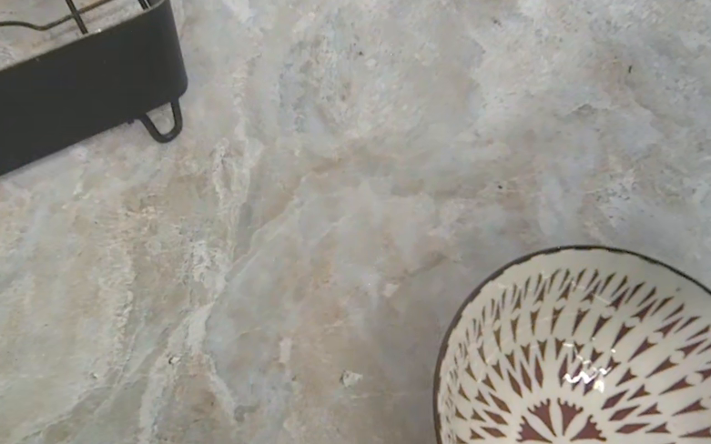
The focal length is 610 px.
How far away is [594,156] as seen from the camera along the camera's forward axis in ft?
1.052

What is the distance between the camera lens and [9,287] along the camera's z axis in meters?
0.255

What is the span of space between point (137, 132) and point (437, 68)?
16.0cm

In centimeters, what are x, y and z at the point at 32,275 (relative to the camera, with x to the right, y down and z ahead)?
(-14.7, 2.3, 25.9)

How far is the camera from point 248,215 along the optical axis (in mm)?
285

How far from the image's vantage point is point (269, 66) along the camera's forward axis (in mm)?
328

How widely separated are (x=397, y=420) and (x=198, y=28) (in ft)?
0.726

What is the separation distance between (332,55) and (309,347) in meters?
0.153

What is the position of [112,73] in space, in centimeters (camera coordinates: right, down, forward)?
(-10.2, -5.7, 24.7)

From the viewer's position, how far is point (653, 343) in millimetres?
235

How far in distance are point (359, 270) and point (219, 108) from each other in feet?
0.357

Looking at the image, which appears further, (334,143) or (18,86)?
(334,143)

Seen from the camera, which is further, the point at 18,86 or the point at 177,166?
the point at 177,166

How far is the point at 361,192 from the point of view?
0.297 metres

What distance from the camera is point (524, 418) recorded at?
0.787 feet

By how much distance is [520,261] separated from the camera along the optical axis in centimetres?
21.9

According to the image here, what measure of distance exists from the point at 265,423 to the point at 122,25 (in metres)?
0.158

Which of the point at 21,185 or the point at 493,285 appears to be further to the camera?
the point at 21,185

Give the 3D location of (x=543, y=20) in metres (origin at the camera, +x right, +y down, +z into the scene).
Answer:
(0.099, -0.102, 0.361)

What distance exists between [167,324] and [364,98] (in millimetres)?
148

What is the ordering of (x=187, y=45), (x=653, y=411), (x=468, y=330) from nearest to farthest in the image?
(x=468, y=330)
(x=653, y=411)
(x=187, y=45)

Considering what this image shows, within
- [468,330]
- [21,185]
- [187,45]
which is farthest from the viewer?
[187,45]

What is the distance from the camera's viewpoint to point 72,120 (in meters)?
0.253
